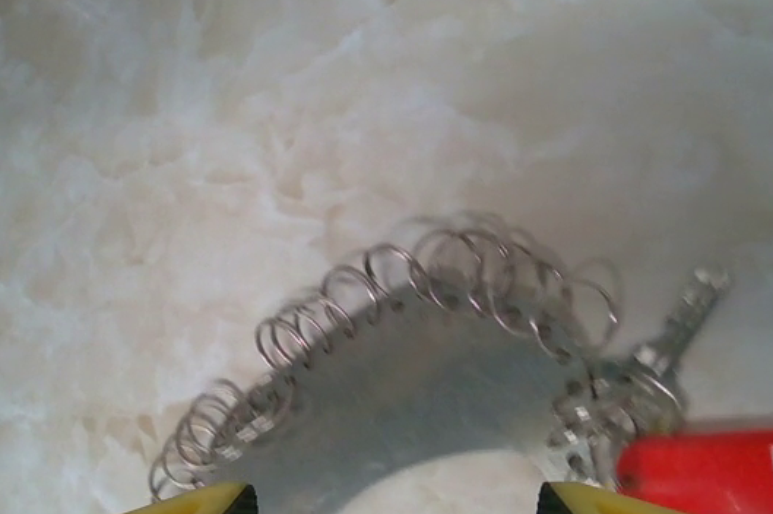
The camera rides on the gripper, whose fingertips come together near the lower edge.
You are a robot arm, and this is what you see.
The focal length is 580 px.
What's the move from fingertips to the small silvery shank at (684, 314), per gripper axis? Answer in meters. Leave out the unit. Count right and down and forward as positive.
(0.075, -0.002, 0.063)
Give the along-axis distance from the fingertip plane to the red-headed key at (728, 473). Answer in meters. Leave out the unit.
0.036
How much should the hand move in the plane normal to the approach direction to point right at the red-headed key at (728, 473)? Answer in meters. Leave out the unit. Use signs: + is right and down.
(0.080, 0.027)
